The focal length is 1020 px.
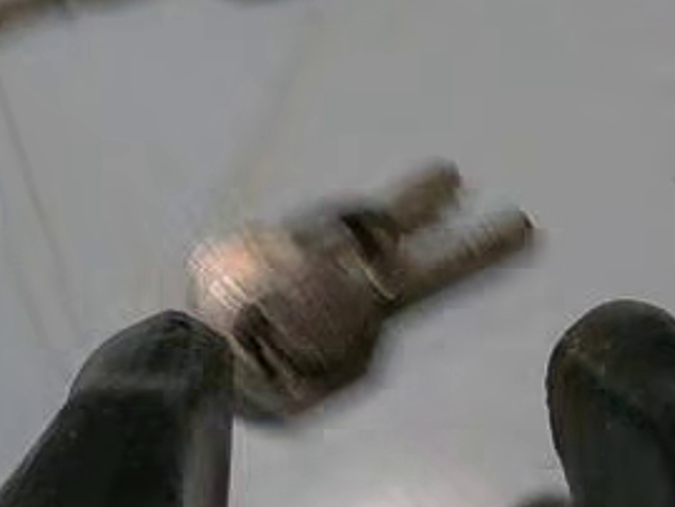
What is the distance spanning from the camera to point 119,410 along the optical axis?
0.257 feet

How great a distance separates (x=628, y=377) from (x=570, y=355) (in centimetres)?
1.6

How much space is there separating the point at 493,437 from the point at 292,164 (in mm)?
52

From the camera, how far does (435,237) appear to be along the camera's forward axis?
0.145 metres

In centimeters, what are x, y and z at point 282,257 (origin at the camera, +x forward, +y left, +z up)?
(14.1, 0.8, -0.1)

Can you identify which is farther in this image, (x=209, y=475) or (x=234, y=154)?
(x=234, y=154)

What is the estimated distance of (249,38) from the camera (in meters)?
0.169

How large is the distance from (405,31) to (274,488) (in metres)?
0.084

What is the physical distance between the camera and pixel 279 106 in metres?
0.160

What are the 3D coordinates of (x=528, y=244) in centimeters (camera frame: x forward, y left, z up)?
(14.5, -2.7, 0.1)

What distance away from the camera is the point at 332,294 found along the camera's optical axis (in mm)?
134

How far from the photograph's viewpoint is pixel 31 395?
5.10 inches

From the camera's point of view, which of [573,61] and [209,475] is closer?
[209,475]

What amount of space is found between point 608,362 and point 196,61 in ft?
0.310

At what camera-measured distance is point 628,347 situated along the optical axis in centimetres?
9.8

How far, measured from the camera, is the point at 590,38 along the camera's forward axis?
17.1 centimetres

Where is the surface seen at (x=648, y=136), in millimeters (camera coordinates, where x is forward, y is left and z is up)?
(158, -48, 18)

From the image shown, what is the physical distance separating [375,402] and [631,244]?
45 mm

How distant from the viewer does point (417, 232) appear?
0.479 ft

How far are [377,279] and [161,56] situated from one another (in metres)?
0.057
